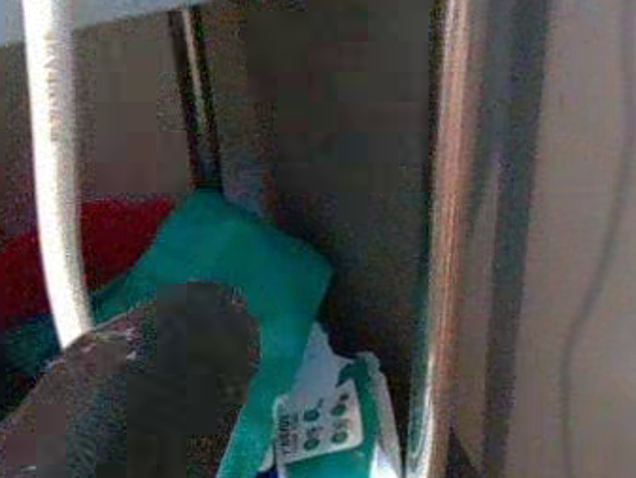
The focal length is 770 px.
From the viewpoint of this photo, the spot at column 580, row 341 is 37.3 centimeters away.
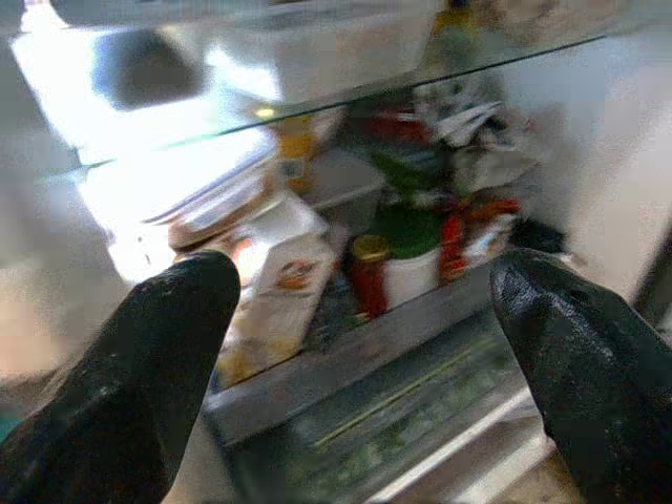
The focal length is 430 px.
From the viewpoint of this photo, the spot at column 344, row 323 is 43.6 centimeters away.
